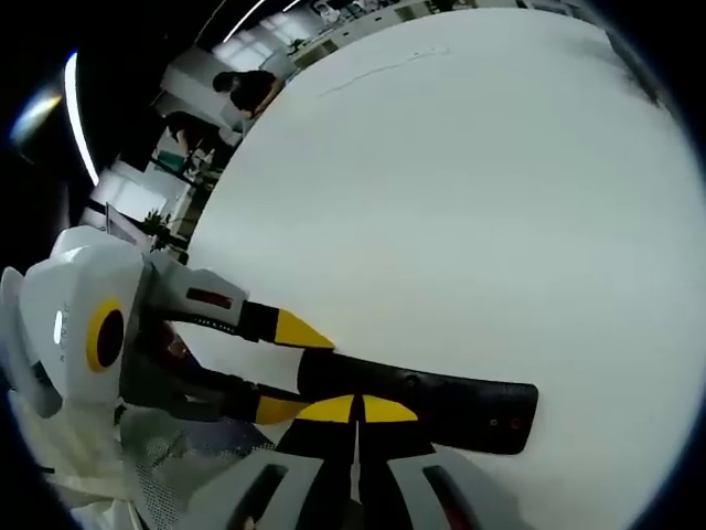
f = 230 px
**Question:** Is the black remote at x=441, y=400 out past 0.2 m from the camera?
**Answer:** No

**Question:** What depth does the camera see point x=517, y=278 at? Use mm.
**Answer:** I'd estimate 108 mm.

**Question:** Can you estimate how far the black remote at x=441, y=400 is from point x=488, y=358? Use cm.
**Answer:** That's roughly 3.4 cm.

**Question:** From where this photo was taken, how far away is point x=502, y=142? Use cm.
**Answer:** 13.2 cm from the camera.

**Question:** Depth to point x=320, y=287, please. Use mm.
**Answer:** 193 mm or so.

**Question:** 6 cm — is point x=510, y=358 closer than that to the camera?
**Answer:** No

